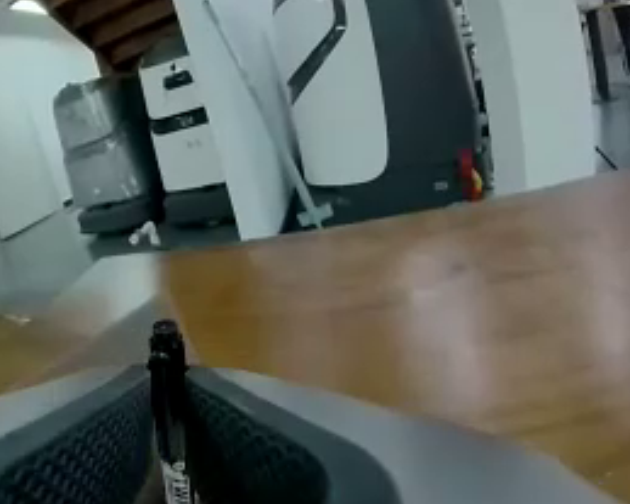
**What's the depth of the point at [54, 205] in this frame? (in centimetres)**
Maybe 300 centimetres.

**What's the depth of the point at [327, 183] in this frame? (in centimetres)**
Maybe 142 centimetres.

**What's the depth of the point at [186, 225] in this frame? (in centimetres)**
Maybe 188 centimetres.

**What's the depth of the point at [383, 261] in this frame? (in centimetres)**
Maybe 47 centimetres.

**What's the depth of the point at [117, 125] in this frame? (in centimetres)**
Maybe 181 centimetres.

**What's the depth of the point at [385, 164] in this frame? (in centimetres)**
Maybe 132 centimetres.

